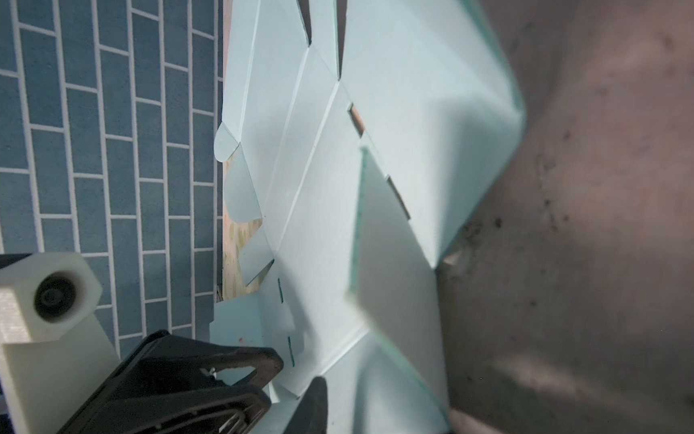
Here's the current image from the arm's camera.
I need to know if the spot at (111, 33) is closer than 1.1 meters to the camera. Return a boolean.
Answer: true
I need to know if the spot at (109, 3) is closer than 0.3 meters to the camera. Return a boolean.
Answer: false
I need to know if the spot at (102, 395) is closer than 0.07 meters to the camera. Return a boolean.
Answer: false
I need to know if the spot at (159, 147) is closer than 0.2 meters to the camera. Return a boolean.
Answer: false
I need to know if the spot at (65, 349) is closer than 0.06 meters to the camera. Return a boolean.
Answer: false
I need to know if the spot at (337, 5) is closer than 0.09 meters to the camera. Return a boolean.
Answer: false
